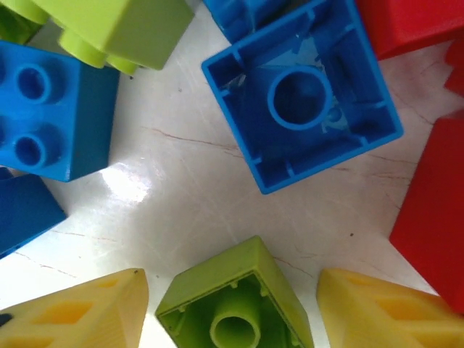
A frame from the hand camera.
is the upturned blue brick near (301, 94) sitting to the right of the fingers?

Yes

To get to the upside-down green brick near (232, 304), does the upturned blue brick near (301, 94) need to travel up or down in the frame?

Down

